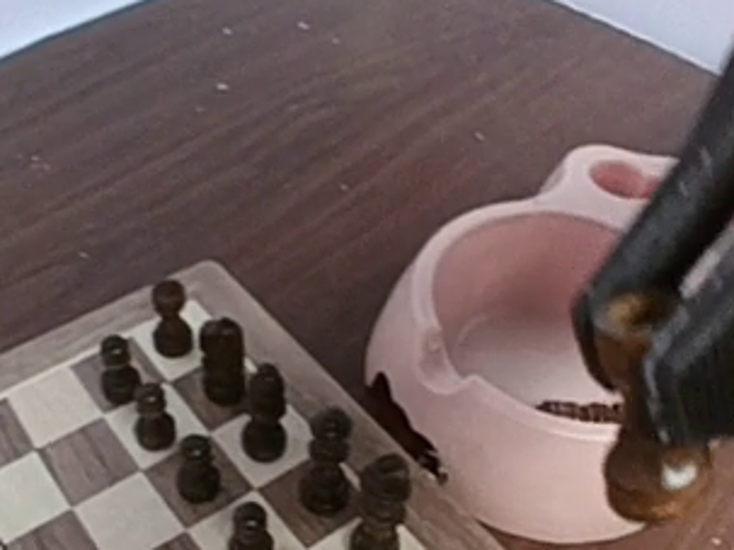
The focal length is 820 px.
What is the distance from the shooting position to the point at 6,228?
1.360ft

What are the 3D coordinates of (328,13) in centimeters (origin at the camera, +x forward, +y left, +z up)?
(63.7, 3.0, 21.1)

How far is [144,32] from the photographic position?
59.5cm

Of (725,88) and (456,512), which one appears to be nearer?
(725,88)

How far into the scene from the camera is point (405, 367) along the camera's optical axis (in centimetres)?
31.6

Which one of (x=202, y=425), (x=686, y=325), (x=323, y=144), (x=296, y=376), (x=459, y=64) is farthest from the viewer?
(x=459, y=64)

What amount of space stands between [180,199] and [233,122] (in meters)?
0.09

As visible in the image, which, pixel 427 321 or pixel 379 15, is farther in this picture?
pixel 379 15

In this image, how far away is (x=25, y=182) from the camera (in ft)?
1.46

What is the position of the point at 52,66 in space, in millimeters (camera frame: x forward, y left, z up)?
(549, 226, 154)

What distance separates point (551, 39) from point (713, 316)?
1.911 feet

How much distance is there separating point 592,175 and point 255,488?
0.771 feet

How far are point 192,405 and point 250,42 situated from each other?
1.174 feet

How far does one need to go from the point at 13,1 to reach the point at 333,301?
38.8 cm

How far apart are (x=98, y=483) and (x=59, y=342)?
0.07 meters

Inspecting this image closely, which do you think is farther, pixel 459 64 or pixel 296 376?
pixel 459 64

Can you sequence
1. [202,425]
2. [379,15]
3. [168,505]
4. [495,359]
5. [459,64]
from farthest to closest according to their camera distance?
[379,15]
[459,64]
[495,359]
[202,425]
[168,505]

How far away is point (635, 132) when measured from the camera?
0.54m

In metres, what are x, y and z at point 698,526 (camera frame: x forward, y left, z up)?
(0.310, -0.139, -0.103)

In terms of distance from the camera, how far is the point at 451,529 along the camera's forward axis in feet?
0.91

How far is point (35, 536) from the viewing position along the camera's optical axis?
257 millimetres

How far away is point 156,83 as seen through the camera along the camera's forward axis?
1.756 feet

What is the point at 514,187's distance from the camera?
474 mm
